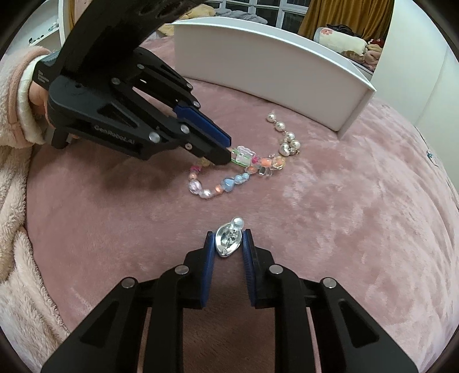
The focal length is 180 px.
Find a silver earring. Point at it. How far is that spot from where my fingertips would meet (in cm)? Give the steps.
Where the fingertips would meet: pixel (230, 239), depth ≈ 12.9 cm
Silver earring: pixel (229, 240), depth ≈ 11.8 cm
Forward = object depth − fingertip depth = 11.8 − 12.9 = -1.1 cm
Right of the fingertips ≈ -0.1 cm
Down from the fingertips ≈ -0.2 cm
Straight-line distance = √(forward² + right² + down²) = √((-1.1)² + (-0.1)² + (-0.2)²) = 1.1 cm
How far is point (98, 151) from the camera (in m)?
0.154
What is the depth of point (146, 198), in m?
0.136
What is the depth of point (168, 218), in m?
0.129
